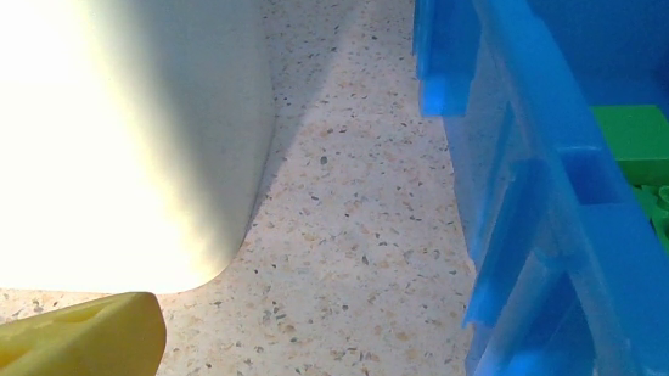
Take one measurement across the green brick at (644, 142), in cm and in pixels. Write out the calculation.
Real size ~ 3.7 cm
Edges: (624, 106), (667, 183)
Size in the image = sqrt((667 - 624)**2 + (183 - 106)**2) = 88 px
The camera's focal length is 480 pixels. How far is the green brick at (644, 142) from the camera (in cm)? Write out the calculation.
Depth = focal length * real size / size in the image = 480 * 3.7 / 88 = 20.2 cm
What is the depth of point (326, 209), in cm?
20.7
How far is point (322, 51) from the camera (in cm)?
28.9
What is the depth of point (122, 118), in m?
0.124
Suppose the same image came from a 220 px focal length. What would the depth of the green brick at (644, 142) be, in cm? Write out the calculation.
Depth = focal length * real size / size in the image = 220 * 3.7 / 88 = 9.2 cm
